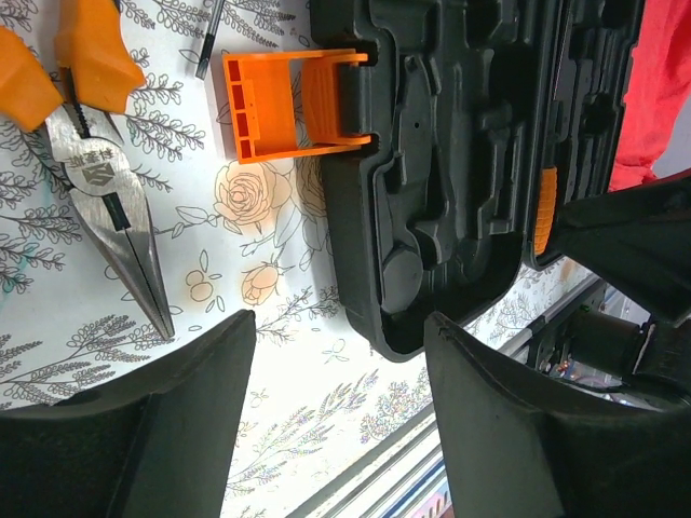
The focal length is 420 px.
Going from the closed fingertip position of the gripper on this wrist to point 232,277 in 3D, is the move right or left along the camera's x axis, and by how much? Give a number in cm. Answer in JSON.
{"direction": "left", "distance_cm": 4.2}

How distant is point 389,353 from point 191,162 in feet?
0.391

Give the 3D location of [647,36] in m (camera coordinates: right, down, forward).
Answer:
(0.274, -0.209, 0.380)

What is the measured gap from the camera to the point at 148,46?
0.417 feet

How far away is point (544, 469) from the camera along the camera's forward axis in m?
0.060

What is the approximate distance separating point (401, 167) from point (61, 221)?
132 millimetres

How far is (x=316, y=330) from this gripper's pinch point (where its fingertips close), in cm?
6.3

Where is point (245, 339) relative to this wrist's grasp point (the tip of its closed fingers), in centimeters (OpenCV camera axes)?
(-2.9, 0.5, -1.4)

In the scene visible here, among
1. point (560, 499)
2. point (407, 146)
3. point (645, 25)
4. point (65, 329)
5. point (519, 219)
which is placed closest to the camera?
point (560, 499)

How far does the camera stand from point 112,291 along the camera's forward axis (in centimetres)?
13.8

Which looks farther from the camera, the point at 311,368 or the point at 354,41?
the point at 311,368

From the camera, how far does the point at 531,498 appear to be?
6.8 centimetres

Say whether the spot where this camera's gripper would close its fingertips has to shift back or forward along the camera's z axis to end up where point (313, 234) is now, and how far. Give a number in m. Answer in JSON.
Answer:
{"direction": "forward", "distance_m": 0.042}

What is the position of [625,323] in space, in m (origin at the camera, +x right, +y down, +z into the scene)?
(0.300, 0.063, 0.449)

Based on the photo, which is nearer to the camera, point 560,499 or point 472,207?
point 560,499

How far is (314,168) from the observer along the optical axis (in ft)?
0.600

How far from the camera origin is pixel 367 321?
190 millimetres

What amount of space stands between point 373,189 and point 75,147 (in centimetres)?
9.7

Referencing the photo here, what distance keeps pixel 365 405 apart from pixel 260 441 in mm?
74

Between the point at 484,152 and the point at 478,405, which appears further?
the point at 484,152

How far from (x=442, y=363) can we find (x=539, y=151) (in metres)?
0.188

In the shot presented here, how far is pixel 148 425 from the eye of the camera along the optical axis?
7.0cm

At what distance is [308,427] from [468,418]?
14.5 cm

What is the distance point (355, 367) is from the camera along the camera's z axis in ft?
0.782

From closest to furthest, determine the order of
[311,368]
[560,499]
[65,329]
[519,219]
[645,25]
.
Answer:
[560,499] < [65,329] < [311,368] < [519,219] < [645,25]

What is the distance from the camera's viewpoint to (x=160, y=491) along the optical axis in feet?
0.245

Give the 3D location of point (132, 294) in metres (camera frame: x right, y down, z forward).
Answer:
(-0.067, 0.009, 0.130)
